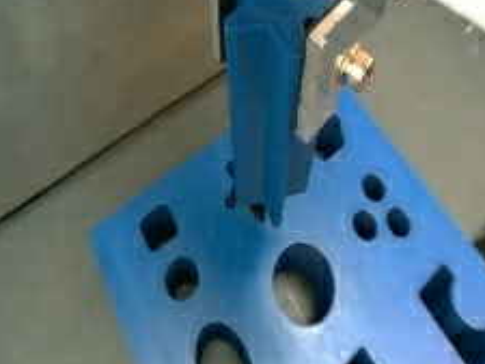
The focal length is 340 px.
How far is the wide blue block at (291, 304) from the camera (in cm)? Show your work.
Real size ~ 24.8 cm
Edges: (132, 361), (469, 241)
Apparent size = sqrt((469 - 132)**2 + (361 - 241)**2) = 358 px
Depth = focal length * real size / apparent size = 340 * 24.8 / 358 = 23.6 cm
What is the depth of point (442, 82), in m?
0.395
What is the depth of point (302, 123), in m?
0.126
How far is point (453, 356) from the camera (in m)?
0.220
